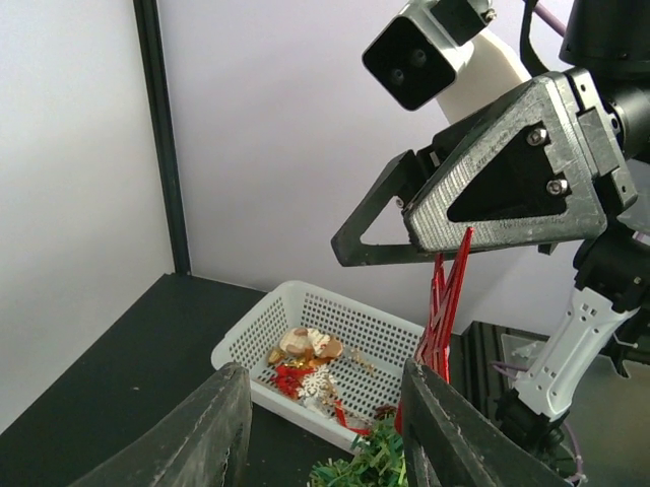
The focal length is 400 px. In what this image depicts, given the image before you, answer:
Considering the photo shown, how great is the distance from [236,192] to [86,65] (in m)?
0.360

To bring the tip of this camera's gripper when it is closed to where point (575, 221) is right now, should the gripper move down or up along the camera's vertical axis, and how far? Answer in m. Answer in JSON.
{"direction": "up", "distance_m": 0.043}

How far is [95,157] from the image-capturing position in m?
0.700

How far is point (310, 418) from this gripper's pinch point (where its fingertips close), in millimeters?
521

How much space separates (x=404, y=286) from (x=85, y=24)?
30.36 inches

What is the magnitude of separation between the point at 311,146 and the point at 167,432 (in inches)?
30.39

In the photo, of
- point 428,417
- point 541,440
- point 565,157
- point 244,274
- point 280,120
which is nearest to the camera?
point 428,417

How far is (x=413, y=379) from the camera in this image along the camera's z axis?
0.274 ft

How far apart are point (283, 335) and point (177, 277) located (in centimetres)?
33.6

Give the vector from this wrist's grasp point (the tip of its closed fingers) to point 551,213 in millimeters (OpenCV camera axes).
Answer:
(89, -46, 61)

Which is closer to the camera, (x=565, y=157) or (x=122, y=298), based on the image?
(x=565, y=157)

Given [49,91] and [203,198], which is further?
[203,198]

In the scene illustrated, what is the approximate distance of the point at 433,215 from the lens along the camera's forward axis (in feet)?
0.467

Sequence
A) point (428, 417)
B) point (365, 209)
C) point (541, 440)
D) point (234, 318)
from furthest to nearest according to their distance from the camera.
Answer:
point (234, 318), point (541, 440), point (365, 209), point (428, 417)

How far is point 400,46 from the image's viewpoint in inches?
7.55

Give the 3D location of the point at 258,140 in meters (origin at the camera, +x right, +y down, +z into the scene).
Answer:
(-0.140, -0.217, 0.819)

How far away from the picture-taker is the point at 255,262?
3.218ft

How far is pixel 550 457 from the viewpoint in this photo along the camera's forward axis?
1.991 ft

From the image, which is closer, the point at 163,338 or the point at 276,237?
the point at 163,338

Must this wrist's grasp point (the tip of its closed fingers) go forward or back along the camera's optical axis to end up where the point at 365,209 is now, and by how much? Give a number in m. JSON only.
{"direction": "forward", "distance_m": 0.104}

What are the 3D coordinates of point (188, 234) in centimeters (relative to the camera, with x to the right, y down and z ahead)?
(-34.5, -2.8, 99.3)

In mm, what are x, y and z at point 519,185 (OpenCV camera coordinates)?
(80, -25, 164)

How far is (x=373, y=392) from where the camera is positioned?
2.376ft

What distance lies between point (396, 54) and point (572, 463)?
2.361 ft

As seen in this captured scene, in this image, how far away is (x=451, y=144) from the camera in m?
0.201

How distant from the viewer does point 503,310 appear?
0.885 m

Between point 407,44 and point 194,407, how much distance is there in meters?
0.184
